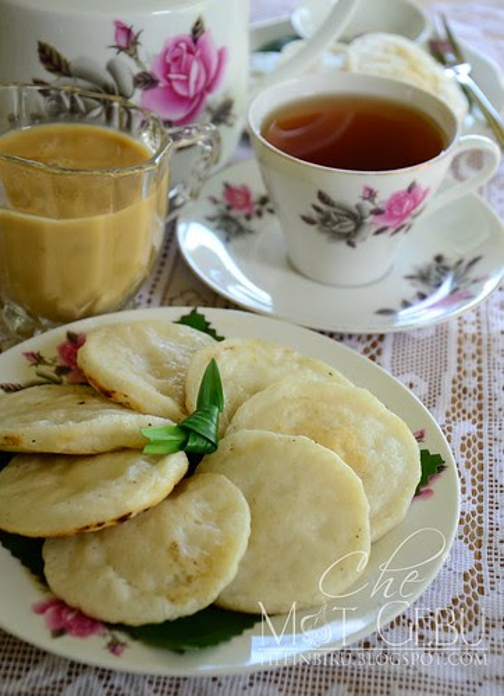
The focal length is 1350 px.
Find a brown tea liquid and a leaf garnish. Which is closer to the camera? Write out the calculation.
Brown tea liquid: pixel (354, 132), depth ≈ 63.1 cm
Leaf garnish: pixel (194, 629), depth ≈ 44.6 cm
Comparison: 44.6 < 63.1
Answer: leaf garnish
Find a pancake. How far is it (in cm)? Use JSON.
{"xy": [155, 557], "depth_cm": 45.4}
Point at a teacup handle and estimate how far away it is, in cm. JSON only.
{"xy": [198, 162], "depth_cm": 61.8}
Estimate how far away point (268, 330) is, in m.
0.57
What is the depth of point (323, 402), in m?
0.51
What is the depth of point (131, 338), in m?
0.54
